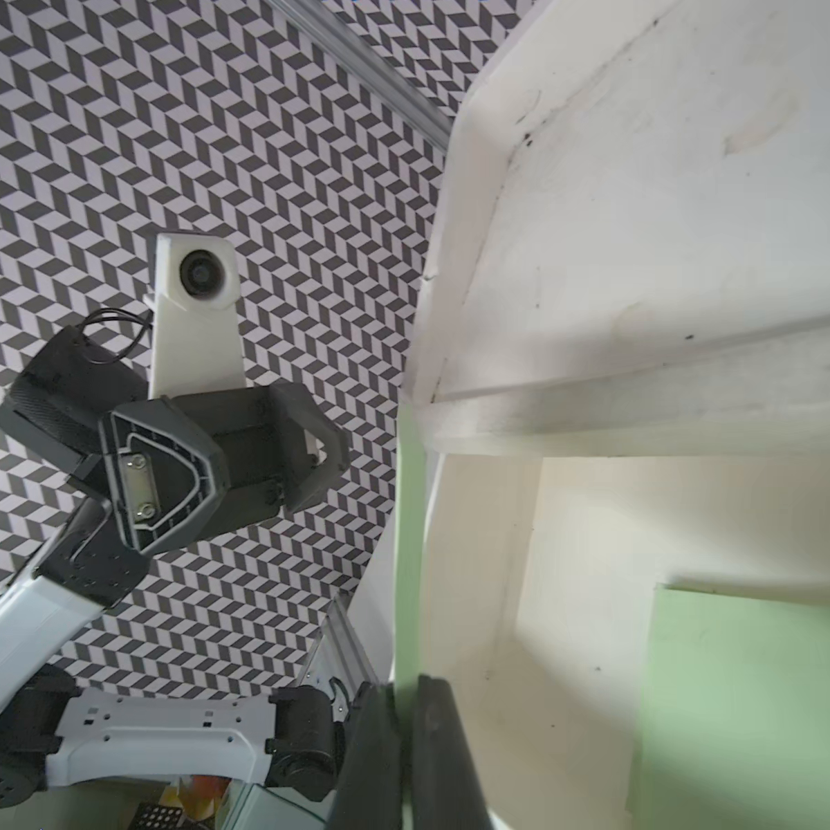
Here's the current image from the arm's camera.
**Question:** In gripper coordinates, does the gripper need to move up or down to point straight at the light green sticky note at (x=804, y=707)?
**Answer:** You'd move down.

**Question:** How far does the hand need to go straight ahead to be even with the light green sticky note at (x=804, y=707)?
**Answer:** Something like 0.7 in.

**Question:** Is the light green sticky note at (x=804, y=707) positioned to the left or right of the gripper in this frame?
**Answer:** Looks like right.

